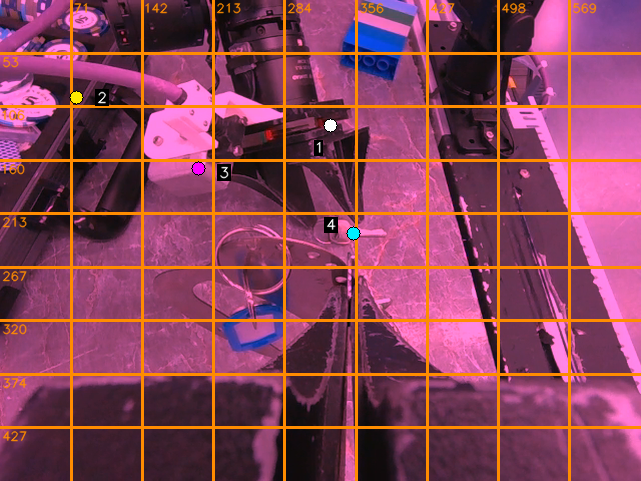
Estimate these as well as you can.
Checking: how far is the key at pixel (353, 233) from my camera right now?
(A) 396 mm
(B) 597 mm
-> A
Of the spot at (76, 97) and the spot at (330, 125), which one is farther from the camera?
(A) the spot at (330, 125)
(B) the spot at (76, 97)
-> B
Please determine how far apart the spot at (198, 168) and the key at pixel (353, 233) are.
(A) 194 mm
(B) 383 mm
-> A
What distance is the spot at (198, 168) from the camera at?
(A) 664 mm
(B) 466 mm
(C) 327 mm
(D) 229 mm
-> D
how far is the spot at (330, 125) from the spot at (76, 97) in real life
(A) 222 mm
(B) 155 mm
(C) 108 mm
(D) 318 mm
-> A
